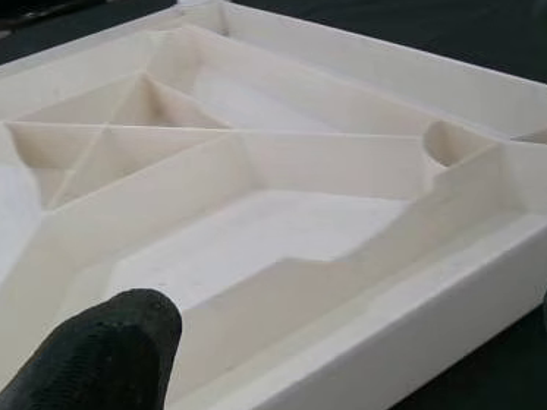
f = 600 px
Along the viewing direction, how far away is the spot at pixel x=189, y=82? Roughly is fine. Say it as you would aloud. forty-four centimetres
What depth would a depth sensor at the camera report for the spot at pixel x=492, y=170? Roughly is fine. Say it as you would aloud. twenty-two centimetres
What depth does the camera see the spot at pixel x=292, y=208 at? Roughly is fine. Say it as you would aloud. twenty-seven centimetres
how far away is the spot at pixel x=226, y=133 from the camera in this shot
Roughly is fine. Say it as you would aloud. twenty-eight centimetres
